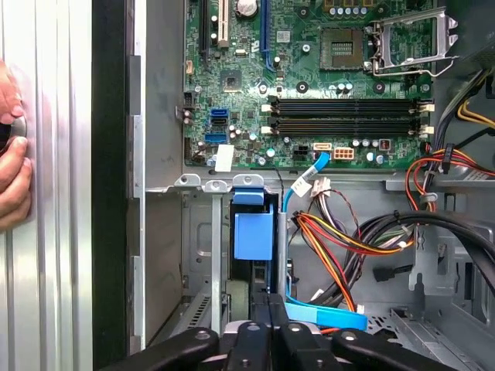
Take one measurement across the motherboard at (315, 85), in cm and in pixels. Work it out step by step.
Real size ≈ 24.3 cm
Endpoints: (184, 85), (431, 85)
Size in the image = 431 - 184 = 247 px
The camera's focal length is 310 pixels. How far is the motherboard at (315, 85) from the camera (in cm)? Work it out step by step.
Depth = focal length · real size / size in the image = 310 · 24.3 / 247 = 30.5 cm
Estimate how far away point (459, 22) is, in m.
0.264
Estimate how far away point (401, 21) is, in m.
0.287
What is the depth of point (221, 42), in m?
0.298
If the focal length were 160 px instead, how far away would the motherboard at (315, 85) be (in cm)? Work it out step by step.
Depth = focal length · real size / size in the image = 160 · 24.3 / 247 = 15.7 cm
